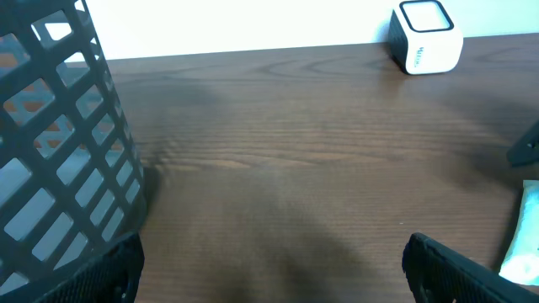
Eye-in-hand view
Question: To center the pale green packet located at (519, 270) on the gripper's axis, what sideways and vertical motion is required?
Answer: 0.195 m right and 0.105 m down

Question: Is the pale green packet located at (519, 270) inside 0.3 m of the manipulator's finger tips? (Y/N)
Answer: Y

